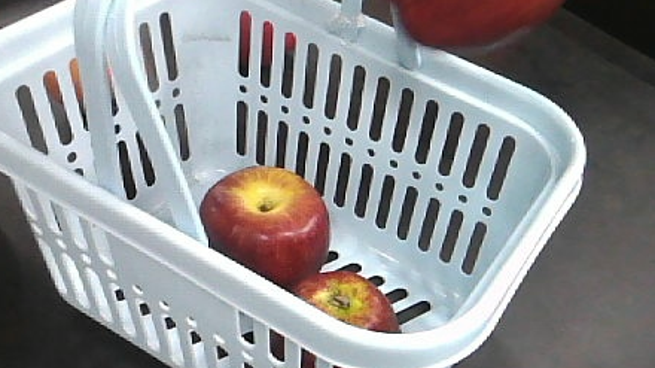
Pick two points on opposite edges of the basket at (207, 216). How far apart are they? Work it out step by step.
Actual span ≈ 21.7 cm
Edges: (119, 335), (361, 13)
Span in pixels = √((361 - 119)² + (335 - 13)²) = 403 px
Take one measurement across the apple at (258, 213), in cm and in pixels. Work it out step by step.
Actual span ≈ 7.3 cm
Edges: (212, 187), (326, 251)
Span in pixels = √((326 - 212)² + (251 - 187)²) = 131 px
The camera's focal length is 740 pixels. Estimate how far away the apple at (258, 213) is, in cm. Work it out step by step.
Depth = focal length · actual span / span in pixels = 740 · 7.3 / 131 = 41.2 cm
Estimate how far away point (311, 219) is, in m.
0.418
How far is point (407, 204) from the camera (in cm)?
49.1
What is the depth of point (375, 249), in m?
0.473
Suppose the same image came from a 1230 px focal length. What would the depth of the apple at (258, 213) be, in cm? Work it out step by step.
Depth = focal length · actual span / span in pixels = 1230 · 7.3 / 131 = 68.5 cm
